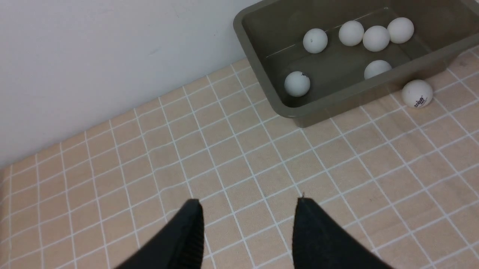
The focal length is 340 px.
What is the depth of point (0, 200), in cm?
57.2
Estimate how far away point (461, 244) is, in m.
0.40
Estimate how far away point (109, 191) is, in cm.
53.5
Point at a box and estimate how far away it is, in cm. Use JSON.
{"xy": [336, 102], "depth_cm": 42.5}
